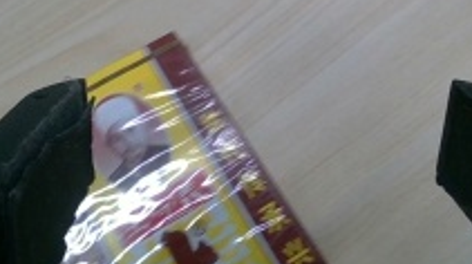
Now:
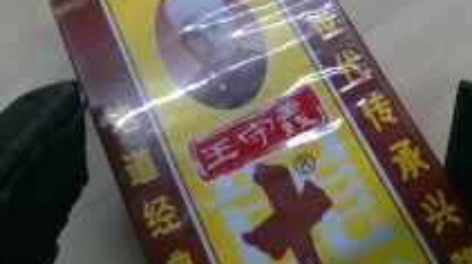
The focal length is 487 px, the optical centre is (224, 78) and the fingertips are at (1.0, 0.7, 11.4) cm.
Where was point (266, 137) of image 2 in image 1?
[170, 210]
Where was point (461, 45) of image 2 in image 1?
[333, 124]
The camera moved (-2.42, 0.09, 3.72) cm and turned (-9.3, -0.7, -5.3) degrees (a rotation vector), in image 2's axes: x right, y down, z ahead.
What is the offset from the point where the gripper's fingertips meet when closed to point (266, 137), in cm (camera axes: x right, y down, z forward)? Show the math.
Same point in image 1: (170, 210)
Lens distortion: small
Corrected for the turn = (170, 210) rotated by (9.3, 0.7, 5.3) degrees = (169, 123)
Parallax in x = 169 − 266 = -97 px
Pixels from centre = 169 − 224 = -55 px
Depth = (focal length × move right − pixels from centre × move ahead) ÷ parallax = (487 × (-2.42) − (-55) × 3.72) ÷ (-97) = (-1178.54 − (-204.6)) ÷ (-97) = -973.94 ÷ (-97) = 10.0 cm
Right of the camera = (x − centre x) × depth ÷ focal length = (266 − 224) × 10.0 ÷ 487 = 0.9 cm
Down from the camera = (y − centre y) × depth ÷ focal length = (137 − 78) × 10.0 ÷ 487 = 1.2 cm
Offset = (right, down, depth) − fingertips = (0.9, 1.2, 10.0) − (1.0, 0.7, 11.4) = (-0.1, 0.5, -1.4) cm
Between the fingers? yes
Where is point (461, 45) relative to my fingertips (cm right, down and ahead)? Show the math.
Same point in image 1: (333, 124)
Lens distortion: small
Corrected for the turn = (333, 124) rotated by (9.3, 0.7, 5.3) degrees = (338, 55)
Parallax in x = 338 − 461 = -123 px
Pixels from centre = 338 − 224 = 114 px
Depth = (focal length × move right − pixels from centre × move ahead) ÷ parallax = (487 × (-2.42) − 114 × 3.72) ÷ (-123) = (-1178.54 − 424.08) ÷ (-123) = -1602.62 ÷ (-123) = 13.0 cm
Right of the camera = (x − centre x) × depth ÷ focal length = (461 − 224) × 13.0 ÷ 487 = 6.3 cm
Down from the camera = (y − centre y) × depth ÷ focal length = (45 − 78) × 13.0 ÷ 487 = -0.9 cm
Offset = (right, down, depth) − fingertips = (6.3, -0.9, 13.0) − (1.0, 0.7, 11.4) = (5.3, -1.6, 1.6) cm
Between the fingers? no
